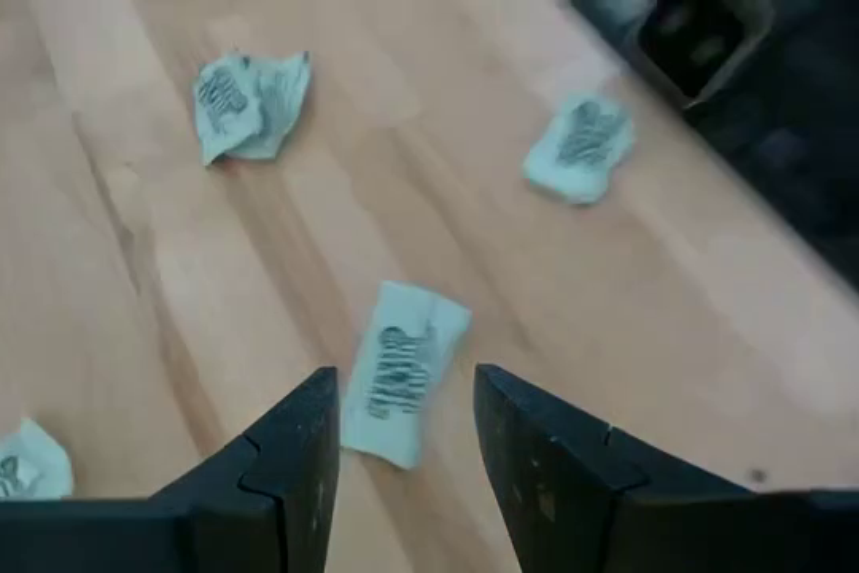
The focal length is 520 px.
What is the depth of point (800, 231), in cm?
19.8
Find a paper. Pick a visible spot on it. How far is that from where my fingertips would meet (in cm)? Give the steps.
Where the fingertips would meet: pixel (403, 382), depth: about 11.0 cm
Paper: pixel (420, 320), depth: about 18.8 cm
Ahead = object depth - fingertip depth = 18.8 - 11.0 = 7.8 cm
Right of the fingertips: about 1.4 cm
Down from the fingertips: about -0.9 cm
Total distance = sqrt(ahead^2 + right^2 + down^2) = sqrt(7.8^2 + 1.4^2 + (-0.9)^2) = 8.0 cm
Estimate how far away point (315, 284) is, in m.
0.197
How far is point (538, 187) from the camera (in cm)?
21.0
